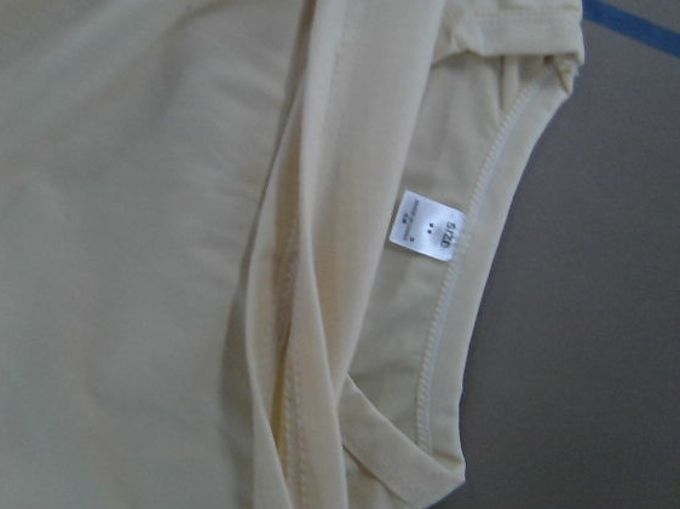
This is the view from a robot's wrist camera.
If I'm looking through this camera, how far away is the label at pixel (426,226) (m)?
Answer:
Around 0.215 m
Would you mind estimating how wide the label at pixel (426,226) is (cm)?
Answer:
Around 2.6 cm
